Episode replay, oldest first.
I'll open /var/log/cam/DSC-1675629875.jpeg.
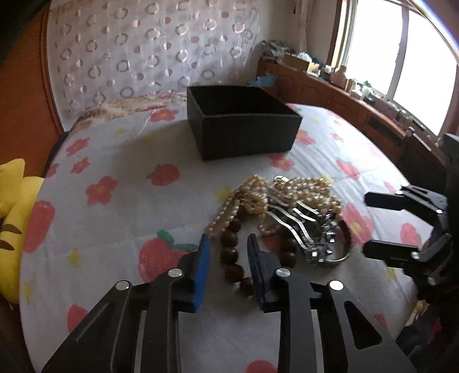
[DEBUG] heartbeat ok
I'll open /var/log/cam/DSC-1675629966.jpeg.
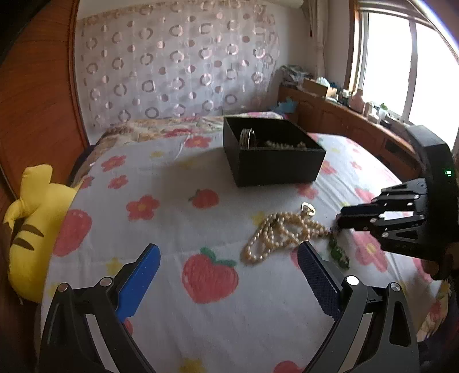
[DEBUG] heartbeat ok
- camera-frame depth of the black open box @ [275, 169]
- Looks like 8.7 inches.
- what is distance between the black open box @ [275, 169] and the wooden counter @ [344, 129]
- It's about 58.8 inches.
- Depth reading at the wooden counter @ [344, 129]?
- 48.5 inches.
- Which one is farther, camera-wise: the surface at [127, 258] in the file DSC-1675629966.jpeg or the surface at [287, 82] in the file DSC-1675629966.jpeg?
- That's the surface at [287, 82] in the file DSC-1675629966.jpeg.
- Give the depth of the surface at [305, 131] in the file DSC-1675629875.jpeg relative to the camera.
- Somewhere near 11.4 inches.
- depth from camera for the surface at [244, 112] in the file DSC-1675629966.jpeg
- Approximately 79.2 inches.
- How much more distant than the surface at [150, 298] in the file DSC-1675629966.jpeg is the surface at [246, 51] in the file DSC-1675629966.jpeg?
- Close to 54.5 inches.
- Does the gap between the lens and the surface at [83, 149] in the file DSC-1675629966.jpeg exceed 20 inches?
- yes
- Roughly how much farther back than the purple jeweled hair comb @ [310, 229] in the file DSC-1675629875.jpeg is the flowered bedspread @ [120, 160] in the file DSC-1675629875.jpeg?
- I'd say 2.3 inches.
